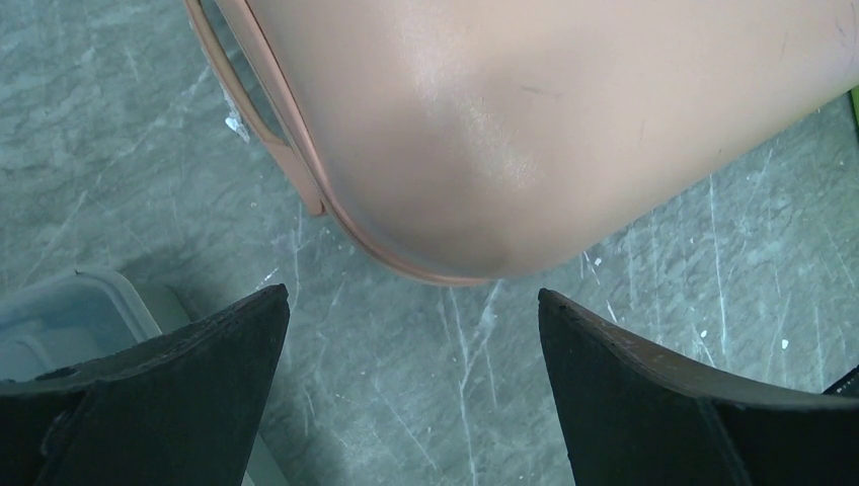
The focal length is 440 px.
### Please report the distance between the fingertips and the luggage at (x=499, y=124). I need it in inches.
I estimate 2.6 inches.

